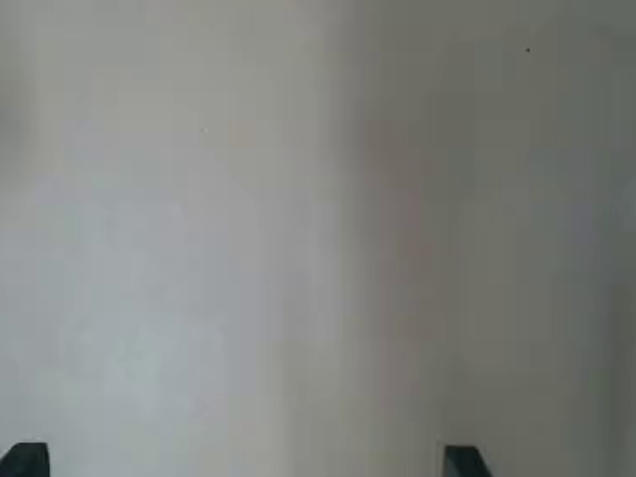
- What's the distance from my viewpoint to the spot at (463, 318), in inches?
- Around 25.1 in.
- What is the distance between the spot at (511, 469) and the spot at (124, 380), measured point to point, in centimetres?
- ~38.9 cm
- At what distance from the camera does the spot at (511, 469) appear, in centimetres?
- Estimated at 66.5 cm.
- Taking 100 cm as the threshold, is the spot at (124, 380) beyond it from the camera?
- No.
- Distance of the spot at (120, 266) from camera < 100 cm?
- Yes.
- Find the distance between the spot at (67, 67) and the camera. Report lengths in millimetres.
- It's roughly 578 mm from the lens.
